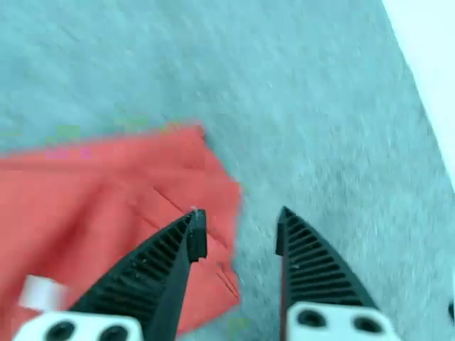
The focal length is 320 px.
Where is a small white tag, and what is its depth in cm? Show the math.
Location: (39, 291)
Endpoints: (22, 289), (64, 300)
Span in pixels = √((64 - 22)² + (300 - 289)²) = 43 px
Actual span ≈ 2.5 cm
Depth = focal length × actual span / span in pixels = 320 × 2.5 / 43 = 18.6 cm
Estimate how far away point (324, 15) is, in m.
0.387
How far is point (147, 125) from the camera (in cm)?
26.0
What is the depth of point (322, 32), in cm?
37.8
